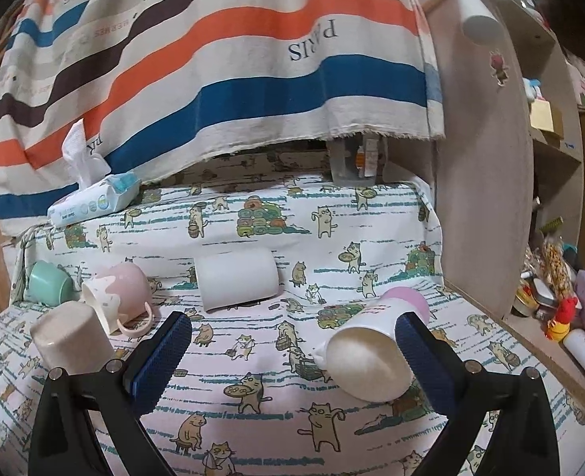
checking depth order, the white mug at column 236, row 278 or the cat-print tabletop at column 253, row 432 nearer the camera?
The cat-print tabletop.
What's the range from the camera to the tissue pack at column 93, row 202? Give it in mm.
334 millimeters.
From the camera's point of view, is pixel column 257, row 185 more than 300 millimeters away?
Yep.
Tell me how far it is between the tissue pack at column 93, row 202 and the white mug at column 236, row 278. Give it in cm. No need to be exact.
31 centimeters.
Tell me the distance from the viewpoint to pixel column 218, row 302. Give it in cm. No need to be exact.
31 centimeters.
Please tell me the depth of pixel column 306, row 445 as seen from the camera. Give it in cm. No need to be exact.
13 centimeters.
